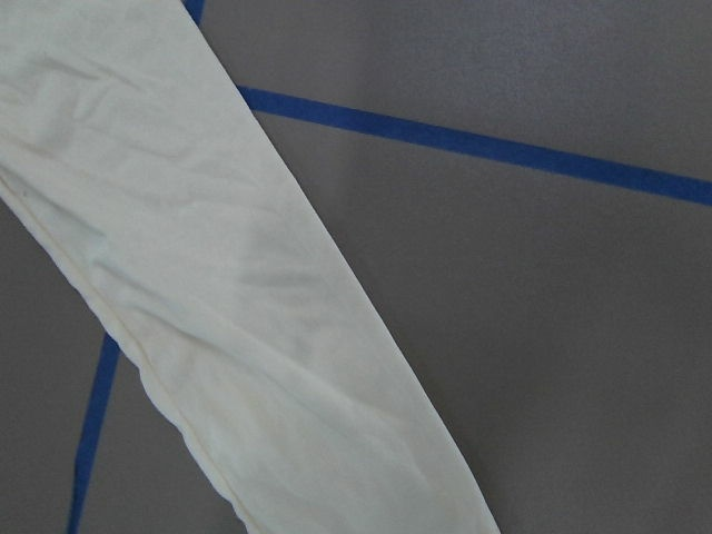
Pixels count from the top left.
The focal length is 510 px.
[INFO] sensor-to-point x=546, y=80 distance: 23 cm
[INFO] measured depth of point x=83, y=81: 25 cm
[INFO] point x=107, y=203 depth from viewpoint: 25 cm
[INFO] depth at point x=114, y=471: 25 cm
